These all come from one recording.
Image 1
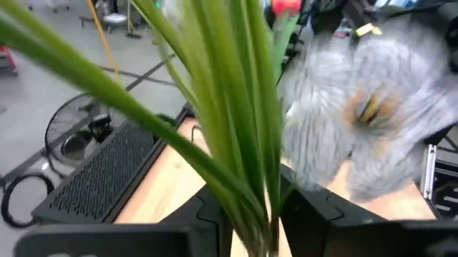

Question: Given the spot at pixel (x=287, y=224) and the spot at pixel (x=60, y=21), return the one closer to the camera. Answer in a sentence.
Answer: Comparing the spot at pixel (x=287, y=224) and the spot at pixel (x=60, y=21), the smaller distance from the camera belongs to the spot at pixel (x=287, y=224).

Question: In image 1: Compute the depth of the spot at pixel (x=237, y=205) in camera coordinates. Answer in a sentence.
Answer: From where the picture was taken, the spot at pixel (x=237, y=205) is about 0.08 meters away.

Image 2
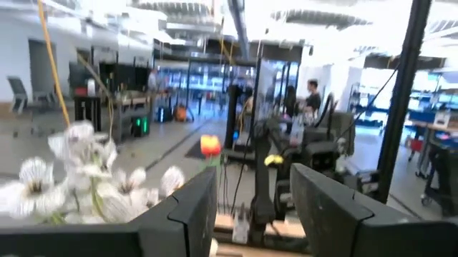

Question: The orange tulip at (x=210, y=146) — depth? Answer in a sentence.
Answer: The orange tulip at (x=210, y=146) has a depth from the camera of 0.47 meters.

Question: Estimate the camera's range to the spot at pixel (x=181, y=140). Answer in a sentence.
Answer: The camera depth at the spot at pixel (x=181, y=140) is 4.85 meters.

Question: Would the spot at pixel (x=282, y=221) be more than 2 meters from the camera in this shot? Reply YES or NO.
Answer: NO

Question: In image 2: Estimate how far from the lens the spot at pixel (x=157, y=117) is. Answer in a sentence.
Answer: The spot at pixel (x=157, y=117) appears at a camera distance of 5.94 meters.

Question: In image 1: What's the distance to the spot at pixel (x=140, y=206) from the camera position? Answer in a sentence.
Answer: The spot at pixel (x=140, y=206) is at a depth of 0.48 meters.

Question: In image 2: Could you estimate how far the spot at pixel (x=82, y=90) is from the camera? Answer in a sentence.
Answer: The spot at pixel (x=82, y=90) has a depth from the camera of 3.86 meters.

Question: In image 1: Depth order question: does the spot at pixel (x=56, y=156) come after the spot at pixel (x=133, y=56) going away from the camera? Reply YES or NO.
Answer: NO

